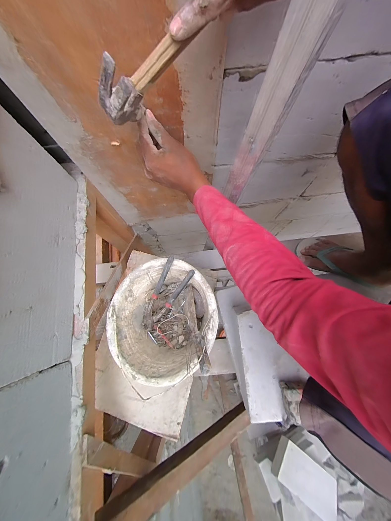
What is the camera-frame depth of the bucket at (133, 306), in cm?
43.7
